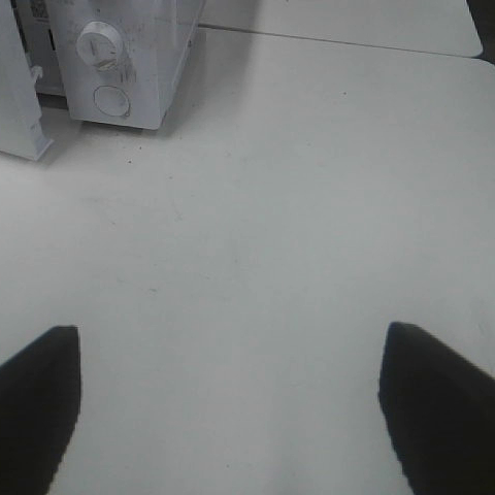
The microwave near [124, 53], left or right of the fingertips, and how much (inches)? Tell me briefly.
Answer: Maybe 3.5 inches left.
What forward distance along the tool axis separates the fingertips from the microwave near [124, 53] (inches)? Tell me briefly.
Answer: Close to 15.4 inches.
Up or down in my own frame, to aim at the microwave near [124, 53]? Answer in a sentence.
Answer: It has to go up to point at the microwave near [124, 53].
